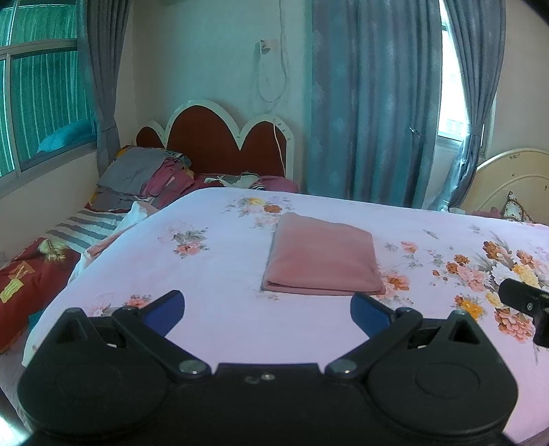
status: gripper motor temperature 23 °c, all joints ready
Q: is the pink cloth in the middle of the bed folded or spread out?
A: it's folded into a neat, flat shape.
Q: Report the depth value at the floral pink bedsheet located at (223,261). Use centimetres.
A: roughly 61.0 centimetres
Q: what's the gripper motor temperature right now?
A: the gripper motor is at 23 °c.
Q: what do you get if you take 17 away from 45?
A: 28
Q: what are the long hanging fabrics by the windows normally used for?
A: they're curtains, used to block light and give some privacy.
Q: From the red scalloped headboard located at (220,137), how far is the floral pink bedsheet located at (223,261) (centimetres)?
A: roughly 141.3 centimetres
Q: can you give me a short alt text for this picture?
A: a robot gripper's view of a bedroom with a folded pink cloth lying on a flowered sheet.
